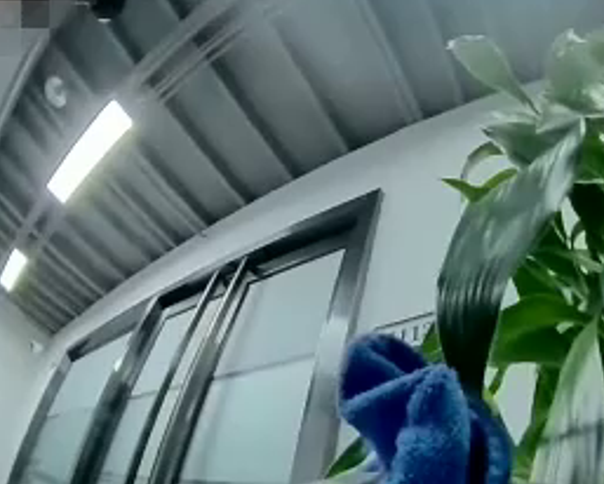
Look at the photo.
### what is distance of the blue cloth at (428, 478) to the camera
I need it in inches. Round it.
Around 3 inches.

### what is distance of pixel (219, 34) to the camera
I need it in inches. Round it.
Around 81 inches.

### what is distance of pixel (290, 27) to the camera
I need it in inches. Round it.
Around 77 inches.

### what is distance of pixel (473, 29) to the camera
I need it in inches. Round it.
Around 64 inches.

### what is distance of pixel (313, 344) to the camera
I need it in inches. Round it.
Around 47 inches.

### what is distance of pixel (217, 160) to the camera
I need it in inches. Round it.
Around 105 inches.

